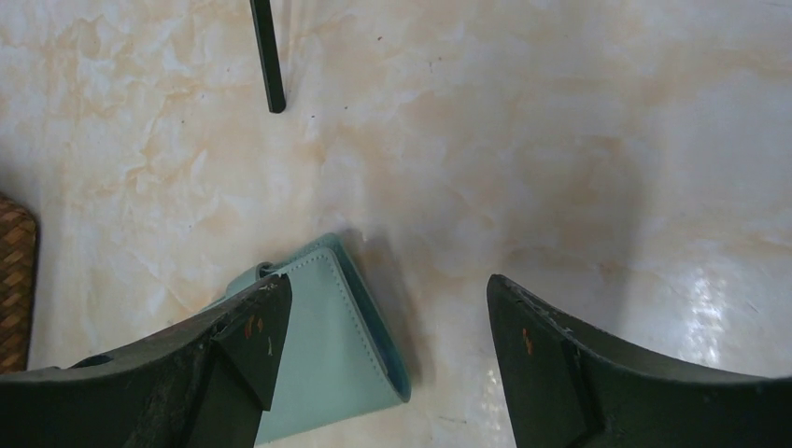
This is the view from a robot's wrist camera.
in this photo, which way does the wicker tray located at (18, 223) have to slide to end up at the card holder located at (342, 375): right or left?
(A) left
(B) right
-> B
Which is it in the photo: is the wicker tray located at (18, 223) up or down from the card holder located at (342, 375)?
(A) up
(B) down
-> A
With the wicker tray located at (18, 223) as the destination, does the card holder located at (342, 375) travel closer to the camera or farther from the camera?
(A) farther
(B) closer
-> A
